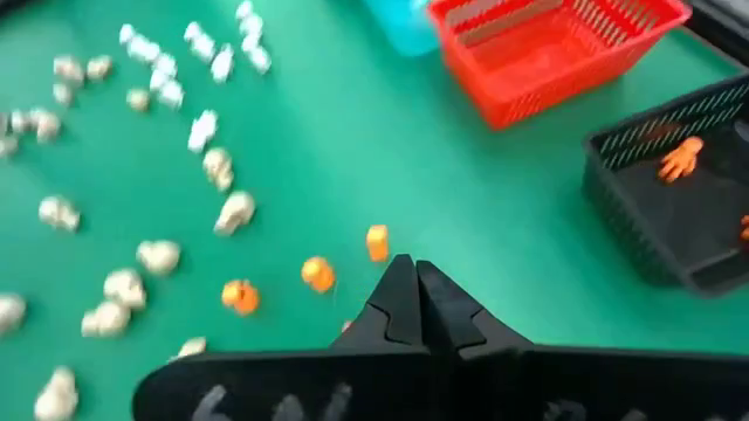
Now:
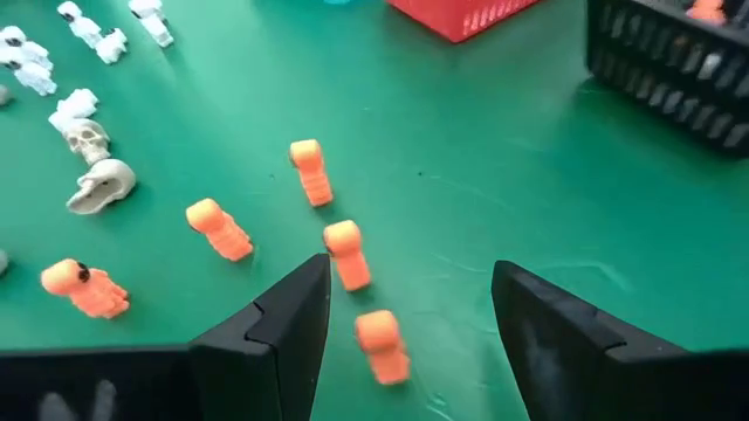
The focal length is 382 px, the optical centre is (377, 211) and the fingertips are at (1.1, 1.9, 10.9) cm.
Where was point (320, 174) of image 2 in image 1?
[384, 247]
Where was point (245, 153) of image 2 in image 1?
[330, 200]
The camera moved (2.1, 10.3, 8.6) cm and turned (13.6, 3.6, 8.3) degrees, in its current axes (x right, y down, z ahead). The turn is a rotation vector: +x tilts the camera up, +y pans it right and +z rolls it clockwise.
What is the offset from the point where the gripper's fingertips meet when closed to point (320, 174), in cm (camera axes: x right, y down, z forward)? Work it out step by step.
Match in image 1: (384, 247)
Lens distortion: small
With the camera's turn undone = (384, 247) rotated by (-13.6, -3.6, -8.3) degrees = (372, 342)
Disparity in y = 342 − 174 = 168 px
Pixels from centre = 342 − 211 = 131 px
Depth = (focal length × move down − pixels from centre × move ahead) / disparity = (382 × 10.3 − 131 × 8.6) / 168 = (3934.6 − 1126.6) / 168 = 2808 / 168 = 16.7 cm
Right of the camera = (x − centre x) × depth / focal length = (320 − 377) × 16.7 / 382 = -2.5 cm
Down from the camera = (y − centre y) × depth / focal length = (174 − 211) × 16.7 / 382 = -1.6 cm
From the fingertips = (right, down, depth) − fingertips = (-2.5, -1.6, 16.7) − (1.1, 1.9, 10.9) = (-3.6, -3.5, 5.8) cm
Would the fingertips close on that exact spot? no
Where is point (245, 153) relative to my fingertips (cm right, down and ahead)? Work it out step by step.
Match in image 1: (330, 200)
Lens distortion: small
With the camera's turn undone = (330, 200) rotated by (-13.6, -3.6, -8.3) degrees = (310, 301)
Disparity in y = 301 − 153 = 148 px
Pixels from centre = 301 − 211 = 90 px
Depth = (focal length × move down − pixels from centre × move ahead) / disparity = (382 × 10.3 − 90 × 8.6) / 148 = (3934.6 − 774) / 148 = 3160.6 / 148 = 21.4 cm
Right of the camera = (x − centre x) × depth / focal length = (245 − 377) × 21.4 / 382 = -7.4 cm
Down from the camera = (y − centre y) × depth / focal length = (153 − 211) × 21.4 / 382 = -3.2 cm
From the fingertips = (right, down, depth) − fingertips = (-7.4, -3.2, 21.4) − (1.1, 1.9, 10.9) = (-8.5, -5.1, 10.5) cm
Would the fingertips close on that exact spot? no
